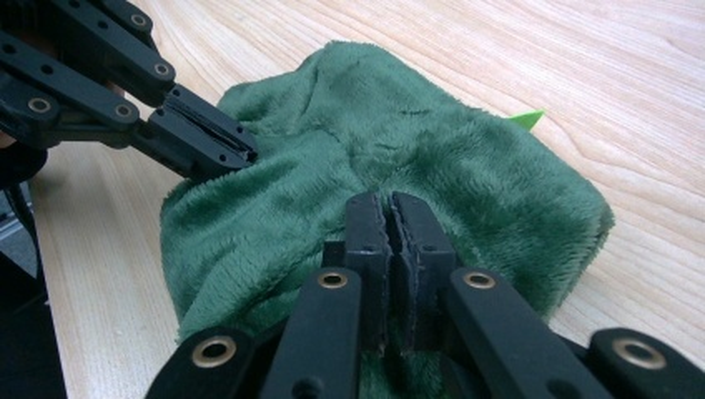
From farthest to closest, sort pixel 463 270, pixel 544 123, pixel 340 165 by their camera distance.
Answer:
pixel 544 123 → pixel 340 165 → pixel 463 270

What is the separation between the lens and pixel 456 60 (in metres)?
0.236

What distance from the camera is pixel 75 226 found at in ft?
0.681

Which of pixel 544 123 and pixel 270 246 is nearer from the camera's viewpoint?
pixel 270 246

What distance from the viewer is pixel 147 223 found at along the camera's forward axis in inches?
7.87

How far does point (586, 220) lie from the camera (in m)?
0.080

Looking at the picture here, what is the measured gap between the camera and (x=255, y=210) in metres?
0.110

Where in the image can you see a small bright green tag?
(526, 118)

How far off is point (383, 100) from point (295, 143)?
3.7cm

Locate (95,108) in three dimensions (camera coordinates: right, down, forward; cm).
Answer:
(-8.8, -3.1, 12.3)

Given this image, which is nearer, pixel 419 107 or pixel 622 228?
pixel 419 107

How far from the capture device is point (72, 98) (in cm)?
12.0

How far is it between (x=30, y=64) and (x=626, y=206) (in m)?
0.234

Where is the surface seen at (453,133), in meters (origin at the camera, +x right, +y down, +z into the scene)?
(0.028, -0.018, 0.098)

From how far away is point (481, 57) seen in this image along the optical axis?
0.768ft

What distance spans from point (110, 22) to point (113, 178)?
121mm

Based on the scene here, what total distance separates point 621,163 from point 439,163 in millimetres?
127

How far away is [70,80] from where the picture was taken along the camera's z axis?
0.123m

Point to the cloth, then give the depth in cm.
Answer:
(464, 175), 9.4 cm
